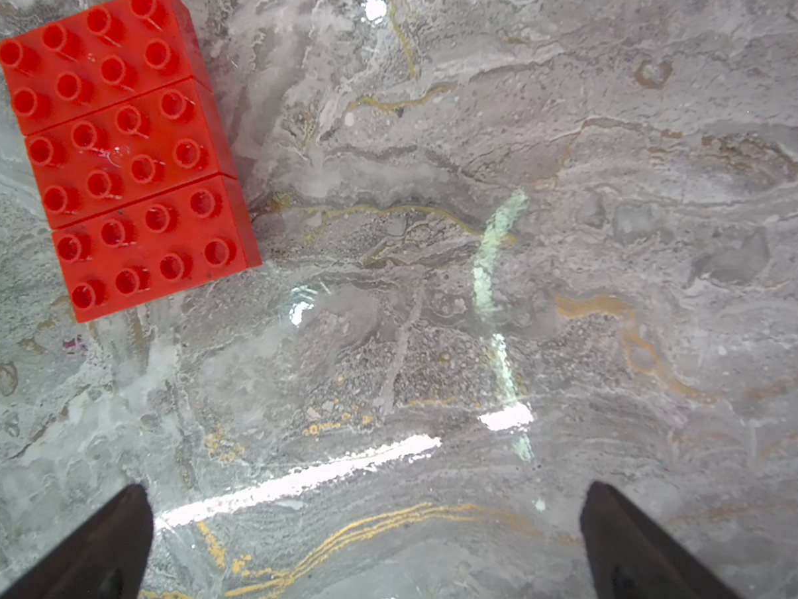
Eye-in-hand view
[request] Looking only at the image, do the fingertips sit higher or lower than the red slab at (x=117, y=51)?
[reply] Lower
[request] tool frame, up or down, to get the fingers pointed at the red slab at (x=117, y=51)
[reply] Up
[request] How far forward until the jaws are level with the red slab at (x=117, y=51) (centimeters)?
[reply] 10.5 cm
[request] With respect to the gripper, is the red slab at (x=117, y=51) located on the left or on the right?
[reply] Left
